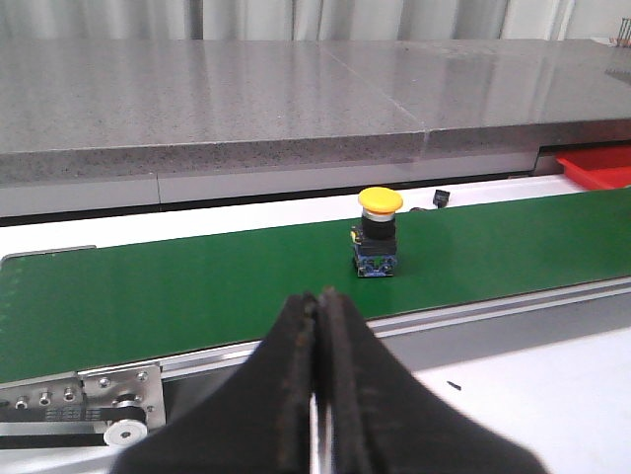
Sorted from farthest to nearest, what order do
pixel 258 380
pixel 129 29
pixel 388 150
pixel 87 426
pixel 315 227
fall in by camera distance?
1. pixel 129 29
2. pixel 388 150
3. pixel 315 227
4. pixel 87 426
5. pixel 258 380

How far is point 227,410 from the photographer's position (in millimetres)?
69

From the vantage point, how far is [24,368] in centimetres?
32.5

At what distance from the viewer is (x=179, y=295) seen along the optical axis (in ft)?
1.30

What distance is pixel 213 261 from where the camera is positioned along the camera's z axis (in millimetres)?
440

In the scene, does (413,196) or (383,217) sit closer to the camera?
(383,217)

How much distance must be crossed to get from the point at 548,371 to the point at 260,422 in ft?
1.47

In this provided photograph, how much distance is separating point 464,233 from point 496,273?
0.221 ft

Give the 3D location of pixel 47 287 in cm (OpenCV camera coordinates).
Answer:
(-21.9, 5.9, 39.8)

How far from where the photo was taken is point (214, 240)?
469 mm

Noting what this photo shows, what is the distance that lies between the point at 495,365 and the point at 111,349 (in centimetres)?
32.5

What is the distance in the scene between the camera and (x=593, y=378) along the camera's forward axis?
43.4cm

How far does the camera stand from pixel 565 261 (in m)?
0.47

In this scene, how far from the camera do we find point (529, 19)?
1.42 meters

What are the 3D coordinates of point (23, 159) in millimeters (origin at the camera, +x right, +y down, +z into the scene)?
(-334, -63, 555)

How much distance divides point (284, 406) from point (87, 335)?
333 mm

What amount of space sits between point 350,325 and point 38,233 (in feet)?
1.94

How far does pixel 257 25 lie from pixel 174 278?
0.89 meters

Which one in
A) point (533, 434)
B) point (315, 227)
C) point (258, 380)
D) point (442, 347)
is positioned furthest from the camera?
point (315, 227)

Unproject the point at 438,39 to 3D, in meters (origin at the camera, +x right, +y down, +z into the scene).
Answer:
(0.349, -0.503, 1.392)

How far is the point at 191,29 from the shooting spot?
1.12 m

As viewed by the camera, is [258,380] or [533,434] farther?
[533,434]

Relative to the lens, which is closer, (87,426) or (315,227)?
(87,426)
